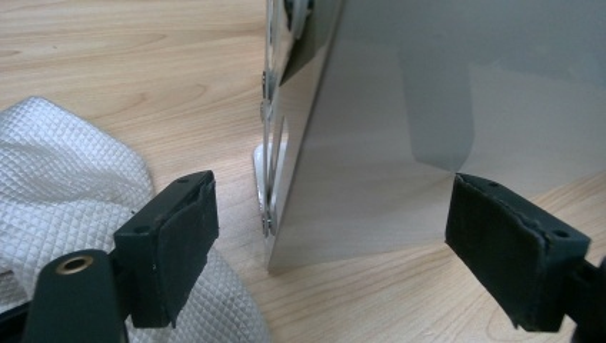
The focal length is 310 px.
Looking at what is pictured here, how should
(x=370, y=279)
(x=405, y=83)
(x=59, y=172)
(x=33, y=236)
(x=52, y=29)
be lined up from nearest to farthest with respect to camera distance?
1. (x=405, y=83)
2. (x=33, y=236)
3. (x=59, y=172)
4. (x=370, y=279)
5. (x=52, y=29)

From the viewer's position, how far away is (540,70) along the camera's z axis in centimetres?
6.2

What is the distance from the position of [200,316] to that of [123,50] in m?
0.208

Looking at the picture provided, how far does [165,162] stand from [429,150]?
0.167 metres

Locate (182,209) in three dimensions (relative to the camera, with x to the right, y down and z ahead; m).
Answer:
(-0.029, 0.009, 0.074)

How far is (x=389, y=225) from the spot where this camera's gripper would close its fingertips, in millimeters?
41

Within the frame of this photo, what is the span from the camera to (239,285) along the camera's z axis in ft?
0.485

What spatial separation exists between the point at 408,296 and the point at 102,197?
171 millimetres

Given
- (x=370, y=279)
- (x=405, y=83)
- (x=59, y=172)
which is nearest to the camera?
(x=405, y=83)

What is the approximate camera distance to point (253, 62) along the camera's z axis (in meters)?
0.255

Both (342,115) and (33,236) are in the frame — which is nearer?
(342,115)

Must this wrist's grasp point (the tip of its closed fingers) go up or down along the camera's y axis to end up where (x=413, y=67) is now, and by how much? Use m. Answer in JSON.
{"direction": "up", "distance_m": 0.027}

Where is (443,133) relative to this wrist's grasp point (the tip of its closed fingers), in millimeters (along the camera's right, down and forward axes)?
(25, -17, -37)

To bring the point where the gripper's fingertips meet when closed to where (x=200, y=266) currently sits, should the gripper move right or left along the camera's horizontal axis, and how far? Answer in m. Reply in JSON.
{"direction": "left", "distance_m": 0.037}

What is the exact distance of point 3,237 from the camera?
113 mm

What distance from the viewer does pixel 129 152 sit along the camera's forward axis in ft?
0.590

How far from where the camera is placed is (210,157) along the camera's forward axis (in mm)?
204

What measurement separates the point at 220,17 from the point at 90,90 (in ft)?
0.413

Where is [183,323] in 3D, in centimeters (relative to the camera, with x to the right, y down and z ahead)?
(-5.2, 6.6, 13.4)

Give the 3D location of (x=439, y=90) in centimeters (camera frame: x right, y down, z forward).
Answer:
(2.8, -1.7, 6.4)

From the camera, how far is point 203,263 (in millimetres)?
85

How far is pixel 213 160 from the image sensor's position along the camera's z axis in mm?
203

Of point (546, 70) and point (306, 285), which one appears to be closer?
point (546, 70)

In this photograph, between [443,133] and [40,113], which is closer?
[443,133]

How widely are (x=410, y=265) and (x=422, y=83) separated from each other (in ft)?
0.515

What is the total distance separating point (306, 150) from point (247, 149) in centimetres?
14.7

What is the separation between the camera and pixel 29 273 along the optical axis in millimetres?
113
